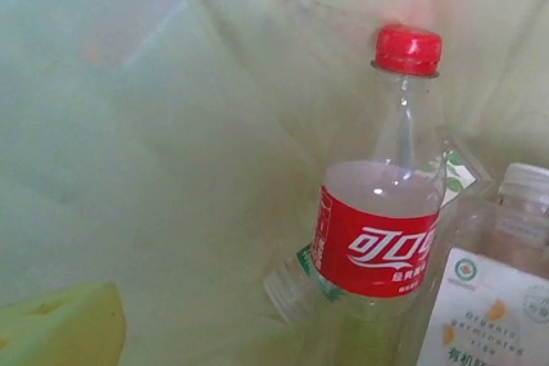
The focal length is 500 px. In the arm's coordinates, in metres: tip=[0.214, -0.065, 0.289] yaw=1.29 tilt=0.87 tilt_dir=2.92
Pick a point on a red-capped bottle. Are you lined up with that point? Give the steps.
Red-capped bottle: pixel (381, 236)
Going straight down, the gripper lands at: (362, 324)
Gap right in the picture ~ 0.010 m
Gap up in the picture ~ 0.037 m
Picture right, in the arm's axes = (cos(yaw), sin(yaw)) = (cos(1.29), sin(1.29)) = (0.277, 0.961)
Picture up, in the arm's axes = (-sin(yaw), cos(yaw)) = (-0.961, 0.277)
Move = gap right * picture right + gap up * picture up = 0.010 * (0.277, 0.961) + 0.037 * (-0.961, 0.277) = (-0.033, 0.020) m
Goal = tip + move = (0.214, -0.065) + (-0.033, 0.020) = (0.181, -0.045) m
Distance to move = sqrt((-0.033)**2 + 0.020**2) = 0.039 m
Lined up (within 0.02 m)? 0.039 >= 0.02, so no
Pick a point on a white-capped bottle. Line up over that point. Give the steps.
White-capped bottle: pixel (520, 288)
Going straight down, the gripper lands at: (362, 324)
Gap right in the picture ~ 0.079 m
Gap up in the picture ~ 0.016 m
Picture right, in the arm's axes = (cos(yaw), sin(yaw)) = (cos(1.29), sin(1.29)) = (0.277, 0.961)
Picture up, in the arm's axes = (-sin(yaw), cos(yaw)) = (-0.961, 0.277)
Move = gap right * picture right + gap up * picture up = 0.079 * (0.277, 0.961) + 0.016 * (-0.961, 0.277) = (0.007, 0.080) m
Goal = tip + move = (0.214, -0.065) + (0.007, 0.080) = (0.221, 0.015) m
Distance to move = sqrt(0.007**2 + 0.080**2) = 0.080 m
Lined up to begin with (within 0.02 m)? 0.080 >= 0.02, so no
